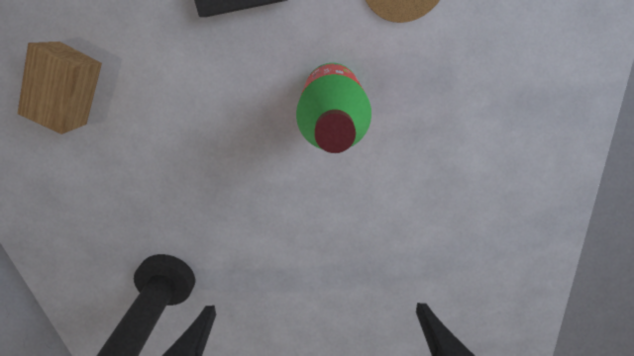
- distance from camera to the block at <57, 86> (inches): 13.9
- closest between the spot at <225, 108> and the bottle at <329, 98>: bottle at <329, 98>
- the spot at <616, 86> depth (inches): 14.9
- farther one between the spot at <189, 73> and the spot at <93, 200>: spot at <93, 200>
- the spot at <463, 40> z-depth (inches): 14.3
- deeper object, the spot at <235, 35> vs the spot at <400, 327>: spot at <400, 327>
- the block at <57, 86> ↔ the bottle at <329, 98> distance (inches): 12.2
